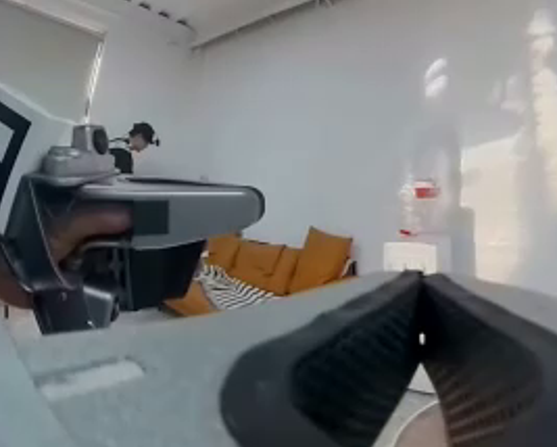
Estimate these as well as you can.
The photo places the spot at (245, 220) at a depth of 21 cm.
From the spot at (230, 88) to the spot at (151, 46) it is 119 cm.
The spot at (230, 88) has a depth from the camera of 331 cm.
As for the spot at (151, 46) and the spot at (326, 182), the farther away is the spot at (151, 46).
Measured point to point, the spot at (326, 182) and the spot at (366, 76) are 87 cm apart.
